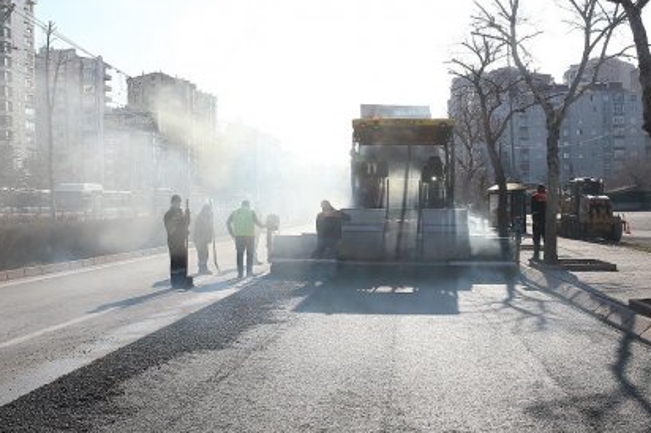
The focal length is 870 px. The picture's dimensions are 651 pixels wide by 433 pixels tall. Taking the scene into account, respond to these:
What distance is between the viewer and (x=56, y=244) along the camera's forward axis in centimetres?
2591

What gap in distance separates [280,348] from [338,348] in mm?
608

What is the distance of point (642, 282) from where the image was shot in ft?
54.1

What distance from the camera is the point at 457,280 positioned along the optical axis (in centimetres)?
1805

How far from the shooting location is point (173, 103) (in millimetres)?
68094

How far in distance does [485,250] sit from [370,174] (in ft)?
10.0

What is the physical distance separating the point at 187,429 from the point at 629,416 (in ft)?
10.0

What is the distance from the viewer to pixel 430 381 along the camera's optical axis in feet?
24.1

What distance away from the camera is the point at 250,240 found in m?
19.6

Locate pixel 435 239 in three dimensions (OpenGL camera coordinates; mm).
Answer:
(2280, -472, -18079)

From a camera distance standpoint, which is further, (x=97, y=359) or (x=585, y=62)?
(x=585, y=62)

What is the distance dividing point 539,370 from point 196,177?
59723 millimetres

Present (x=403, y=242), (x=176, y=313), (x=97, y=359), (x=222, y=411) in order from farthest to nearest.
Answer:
(x=403, y=242)
(x=176, y=313)
(x=97, y=359)
(x=222, y=411)

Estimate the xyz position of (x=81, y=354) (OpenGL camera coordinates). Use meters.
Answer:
(-2.44, -1.38, -8.91)

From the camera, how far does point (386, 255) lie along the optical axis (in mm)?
18002

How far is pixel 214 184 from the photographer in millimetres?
69365

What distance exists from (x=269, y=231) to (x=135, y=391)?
1808 cm

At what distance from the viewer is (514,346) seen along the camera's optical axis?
933 centimetres

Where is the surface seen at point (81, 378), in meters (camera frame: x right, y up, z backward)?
(-2.05, -1.36, -7.50)

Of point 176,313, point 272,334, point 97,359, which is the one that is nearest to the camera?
point 97,359

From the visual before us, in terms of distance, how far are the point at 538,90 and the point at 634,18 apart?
11.1 meters

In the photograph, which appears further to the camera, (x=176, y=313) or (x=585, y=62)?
(x=585, y=62)

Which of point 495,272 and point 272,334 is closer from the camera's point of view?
point 272,334
